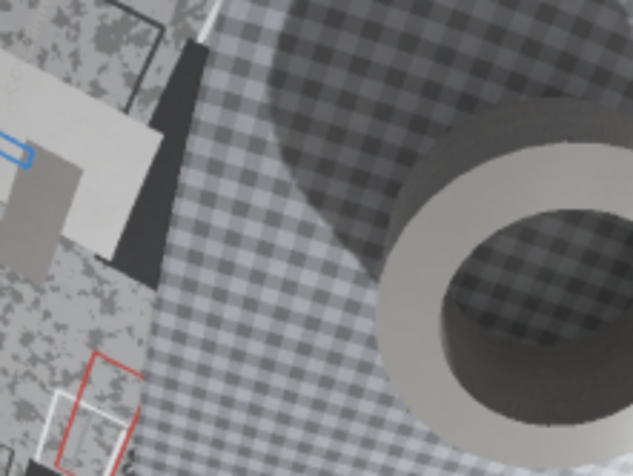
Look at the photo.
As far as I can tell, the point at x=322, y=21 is 9 inches from the camera.
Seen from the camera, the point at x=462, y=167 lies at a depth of 8 inches.
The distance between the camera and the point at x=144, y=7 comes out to 9 inches.
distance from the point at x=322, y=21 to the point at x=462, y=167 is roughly 3 inches
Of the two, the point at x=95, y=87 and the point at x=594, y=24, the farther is the point at x=95, y=87.
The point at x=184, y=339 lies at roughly 11 inches from the camera.
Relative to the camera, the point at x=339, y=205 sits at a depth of 10 inches.
